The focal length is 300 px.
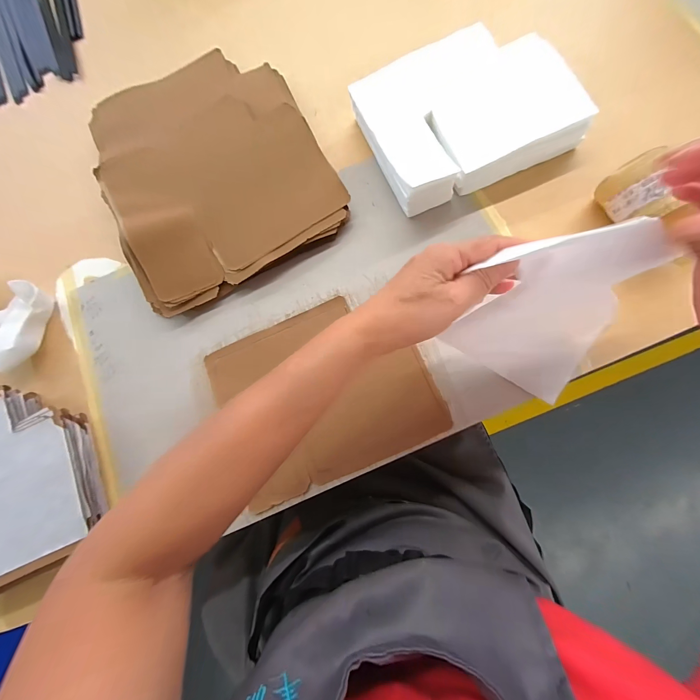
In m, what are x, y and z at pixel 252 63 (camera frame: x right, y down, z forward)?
(-0.139, -0.408, 0.422)

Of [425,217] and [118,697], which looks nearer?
[118,697]

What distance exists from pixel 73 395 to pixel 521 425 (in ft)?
3.82

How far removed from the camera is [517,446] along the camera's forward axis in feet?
3.37

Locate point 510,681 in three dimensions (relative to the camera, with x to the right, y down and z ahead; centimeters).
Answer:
(9.0, 18.6, 16.6)

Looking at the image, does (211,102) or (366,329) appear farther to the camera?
(211,102)

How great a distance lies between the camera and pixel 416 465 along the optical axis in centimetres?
41.8

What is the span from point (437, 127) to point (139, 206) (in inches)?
13.88

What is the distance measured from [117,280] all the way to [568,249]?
0.49 meters

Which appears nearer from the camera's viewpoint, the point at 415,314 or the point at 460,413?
the point at 415,314

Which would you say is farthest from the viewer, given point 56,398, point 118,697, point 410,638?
point 56,398

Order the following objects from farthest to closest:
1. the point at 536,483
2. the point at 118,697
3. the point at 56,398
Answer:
the point at 536,483, the point at 56,398, the point at 118,697

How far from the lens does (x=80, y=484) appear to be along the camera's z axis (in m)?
0.31

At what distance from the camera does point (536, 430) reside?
101.1 cm

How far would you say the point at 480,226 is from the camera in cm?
36.4

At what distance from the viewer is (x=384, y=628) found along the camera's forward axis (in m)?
0.21

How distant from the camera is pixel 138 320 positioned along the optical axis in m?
0.38

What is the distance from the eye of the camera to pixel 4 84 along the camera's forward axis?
0.43m

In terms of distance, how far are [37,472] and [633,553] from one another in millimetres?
1342

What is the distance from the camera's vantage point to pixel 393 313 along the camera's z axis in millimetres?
203

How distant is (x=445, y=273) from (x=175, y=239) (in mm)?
313

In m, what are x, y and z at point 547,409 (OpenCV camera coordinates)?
(0.661, 0.200, 0.991)

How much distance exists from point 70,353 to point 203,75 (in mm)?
397
